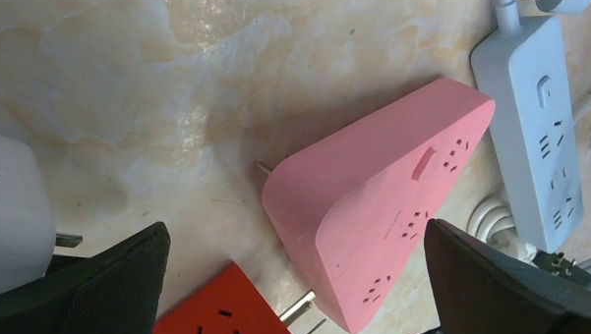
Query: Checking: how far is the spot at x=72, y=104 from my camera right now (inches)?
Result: About 5.3 in from the camera.
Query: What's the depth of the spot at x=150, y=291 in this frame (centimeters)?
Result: Approximately 12.7 cm.
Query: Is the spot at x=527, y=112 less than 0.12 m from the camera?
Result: No
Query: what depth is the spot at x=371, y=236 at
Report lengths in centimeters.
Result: Depth: 18.9 cm.
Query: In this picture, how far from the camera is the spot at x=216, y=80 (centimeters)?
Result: About 16.0 cm.
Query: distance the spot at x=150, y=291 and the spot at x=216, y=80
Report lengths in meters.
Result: 0.078 m
